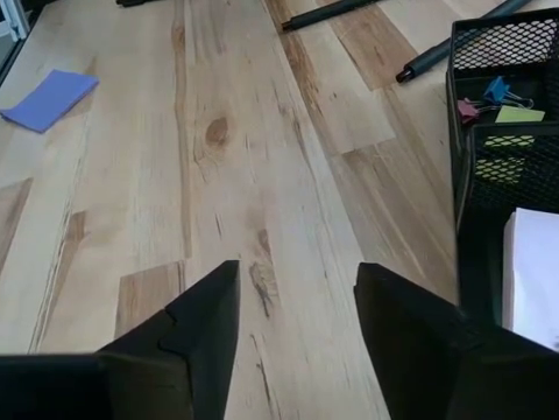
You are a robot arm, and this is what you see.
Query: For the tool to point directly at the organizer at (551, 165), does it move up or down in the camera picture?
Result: Up.
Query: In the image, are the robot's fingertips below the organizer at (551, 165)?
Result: Yes.
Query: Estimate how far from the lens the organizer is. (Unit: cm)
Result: 14.5 centimeters.
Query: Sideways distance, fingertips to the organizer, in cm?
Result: 9.9 centimeters right.
